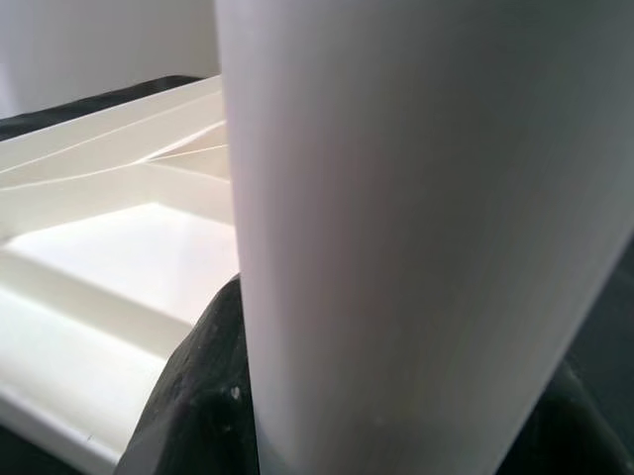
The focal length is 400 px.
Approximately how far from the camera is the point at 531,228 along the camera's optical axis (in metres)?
0.050

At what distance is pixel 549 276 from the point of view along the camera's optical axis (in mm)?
54

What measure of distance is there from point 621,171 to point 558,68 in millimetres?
16

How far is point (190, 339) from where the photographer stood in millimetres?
67

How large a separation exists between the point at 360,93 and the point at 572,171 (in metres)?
0.027

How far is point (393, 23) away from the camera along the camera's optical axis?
4.2 cm

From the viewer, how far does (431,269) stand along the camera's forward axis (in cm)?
5.2

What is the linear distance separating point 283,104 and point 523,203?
3.1 cm

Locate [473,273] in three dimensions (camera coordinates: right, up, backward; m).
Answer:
(0.020, -0.005, -0.052)

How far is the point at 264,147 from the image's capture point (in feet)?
0.175

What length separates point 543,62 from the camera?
42 mm

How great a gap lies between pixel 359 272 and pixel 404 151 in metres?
0.017

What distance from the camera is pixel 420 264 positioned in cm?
5.2

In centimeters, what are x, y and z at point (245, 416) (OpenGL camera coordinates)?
(-1.1, -2.8, -6.0)

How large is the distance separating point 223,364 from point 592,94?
0.060m

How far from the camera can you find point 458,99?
0.044 metres

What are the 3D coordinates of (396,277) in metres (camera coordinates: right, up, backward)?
(0.011, -0.006, -0.053)
